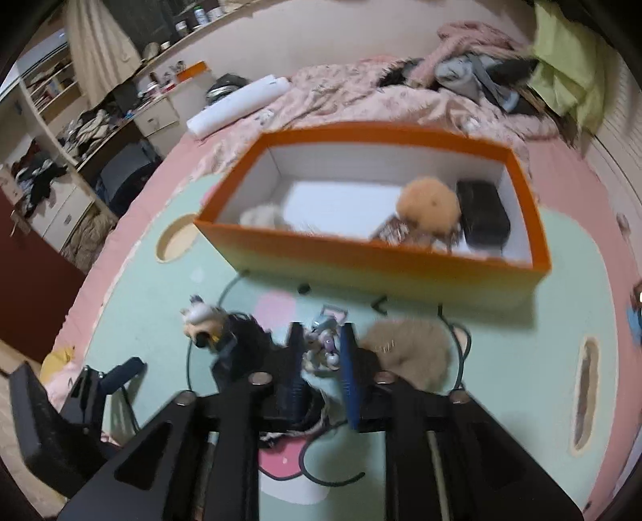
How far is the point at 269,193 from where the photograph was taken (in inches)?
9.93

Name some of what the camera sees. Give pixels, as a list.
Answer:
- case (484, 219)

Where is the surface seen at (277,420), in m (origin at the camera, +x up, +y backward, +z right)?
(-0.047, -0.067, -0.013)

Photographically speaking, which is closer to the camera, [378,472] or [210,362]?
[378,472]

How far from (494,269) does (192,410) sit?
0.151 metres

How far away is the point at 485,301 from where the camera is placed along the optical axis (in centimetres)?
14.7

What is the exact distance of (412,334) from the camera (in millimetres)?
149

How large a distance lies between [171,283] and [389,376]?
0.808 feet

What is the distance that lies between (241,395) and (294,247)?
0.327 feet

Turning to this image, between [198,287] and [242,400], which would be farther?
[198,287]

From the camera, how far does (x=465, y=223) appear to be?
0.177 m

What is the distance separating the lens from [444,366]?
142mm

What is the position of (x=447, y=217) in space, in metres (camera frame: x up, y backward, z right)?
(0.042, -0.171, 0.101)

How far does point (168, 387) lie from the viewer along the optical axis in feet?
0.562

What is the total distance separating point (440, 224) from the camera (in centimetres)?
17.2

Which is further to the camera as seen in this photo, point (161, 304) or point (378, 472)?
point (161, 304)

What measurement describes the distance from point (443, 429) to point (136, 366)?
0.248m

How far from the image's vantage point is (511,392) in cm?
12.4
